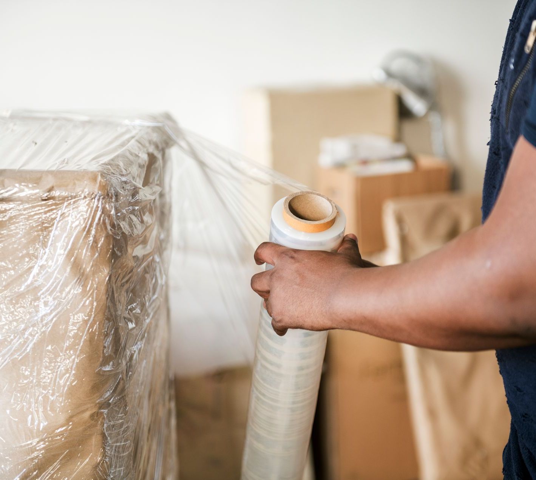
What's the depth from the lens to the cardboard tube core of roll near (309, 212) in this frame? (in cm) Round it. Roughly 106 centimetres.
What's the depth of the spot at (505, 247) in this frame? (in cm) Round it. Roughly 85 centimetres.
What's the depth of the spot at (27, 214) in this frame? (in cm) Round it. Roughly 94 centimetres.
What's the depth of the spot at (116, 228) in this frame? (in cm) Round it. Roughly 97 centimetres.
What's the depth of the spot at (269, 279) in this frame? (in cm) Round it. Roughly 103 centimetres.
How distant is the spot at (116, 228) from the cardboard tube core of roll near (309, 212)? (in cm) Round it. roughly 28 centimetres
